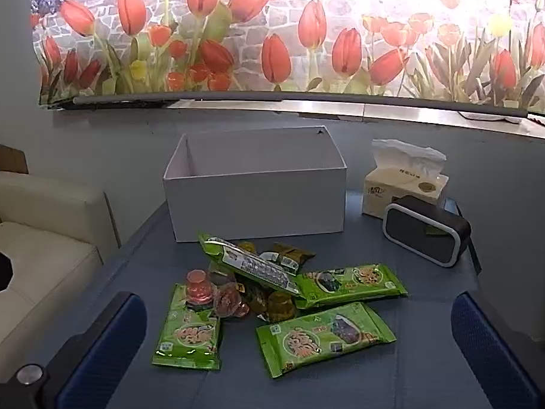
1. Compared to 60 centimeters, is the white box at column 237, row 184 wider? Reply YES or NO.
NO
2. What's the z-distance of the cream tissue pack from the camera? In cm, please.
61.8
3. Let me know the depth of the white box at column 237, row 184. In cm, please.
55.3
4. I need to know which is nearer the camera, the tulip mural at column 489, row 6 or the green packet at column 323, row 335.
green packet
